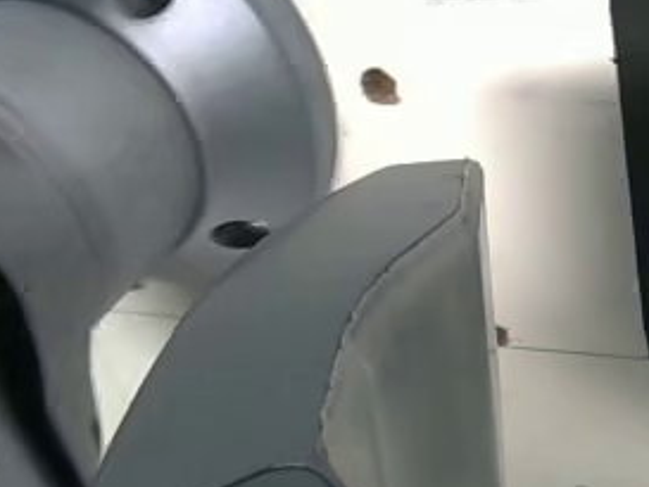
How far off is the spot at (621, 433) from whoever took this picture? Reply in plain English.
23.2 cm or so.
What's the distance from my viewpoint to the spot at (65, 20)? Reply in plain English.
Roughly 19.3 cm from the viewpoint.
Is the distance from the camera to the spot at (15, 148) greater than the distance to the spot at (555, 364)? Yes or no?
no
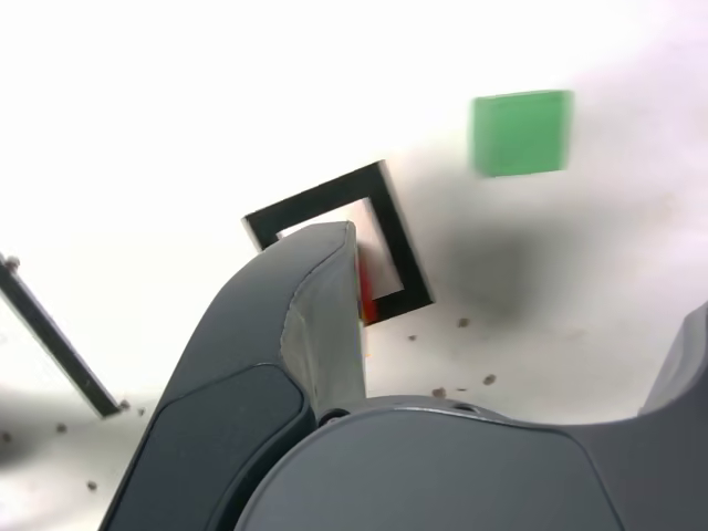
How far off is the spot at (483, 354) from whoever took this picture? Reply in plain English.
31.9 cm or so.
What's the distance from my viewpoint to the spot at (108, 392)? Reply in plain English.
Roughly 34.2 cm from the viewpoint.
